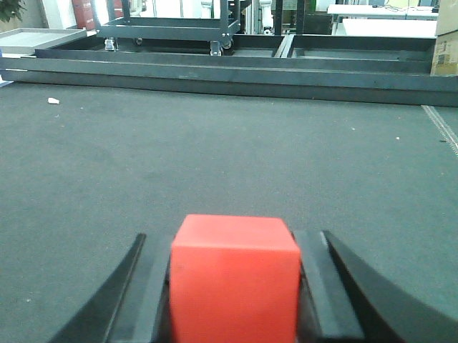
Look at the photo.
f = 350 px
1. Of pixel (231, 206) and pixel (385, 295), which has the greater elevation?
Pixel (385, 295)
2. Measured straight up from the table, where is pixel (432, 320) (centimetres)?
29.0 centimeters
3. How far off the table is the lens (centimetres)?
35.2 centimeters
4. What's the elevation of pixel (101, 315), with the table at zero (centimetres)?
28.7 centimeters
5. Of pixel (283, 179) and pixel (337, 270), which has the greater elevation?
Pixel (337, 270)
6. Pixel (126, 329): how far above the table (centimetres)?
28.7 centimeters
